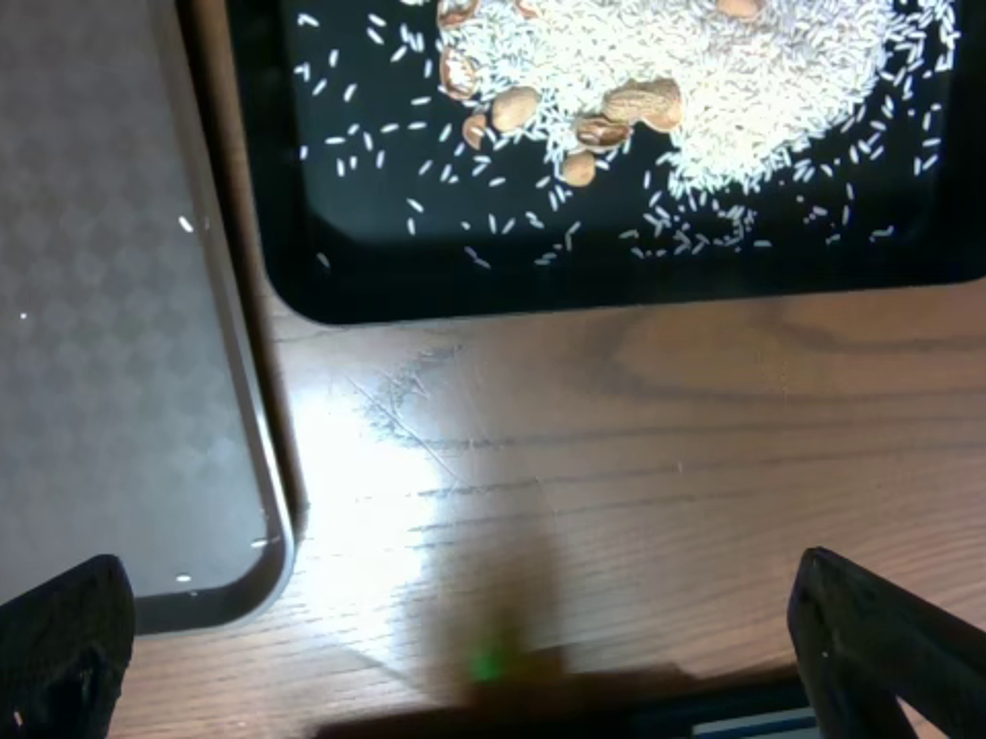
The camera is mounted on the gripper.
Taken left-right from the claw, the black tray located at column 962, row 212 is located 0.201 meters right.
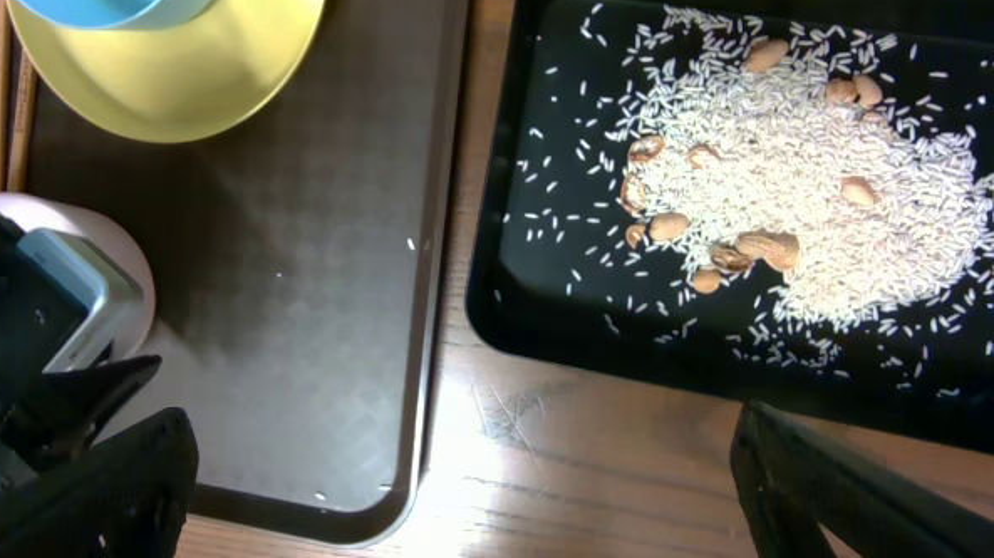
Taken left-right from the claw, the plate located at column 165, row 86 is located 0.162 meters left.
